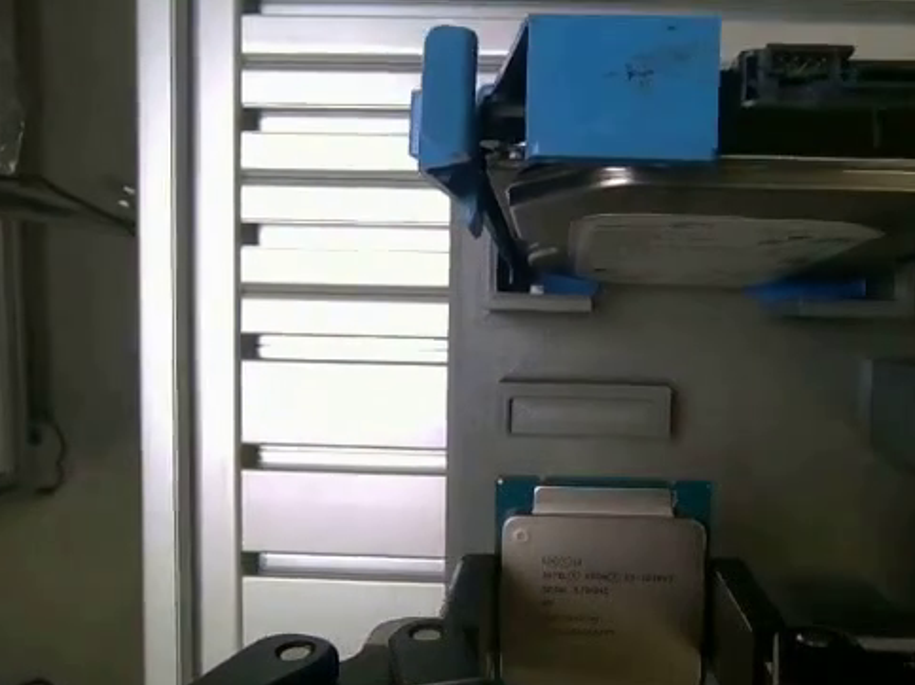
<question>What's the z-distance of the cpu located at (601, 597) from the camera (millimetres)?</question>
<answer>140</answer>
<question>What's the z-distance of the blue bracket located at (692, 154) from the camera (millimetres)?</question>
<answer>98</answer>
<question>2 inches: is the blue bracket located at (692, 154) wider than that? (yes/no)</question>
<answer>No</answer>
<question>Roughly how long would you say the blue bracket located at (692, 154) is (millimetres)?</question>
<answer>31</answer>
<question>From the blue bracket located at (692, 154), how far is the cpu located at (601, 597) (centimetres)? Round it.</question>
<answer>8</answer>
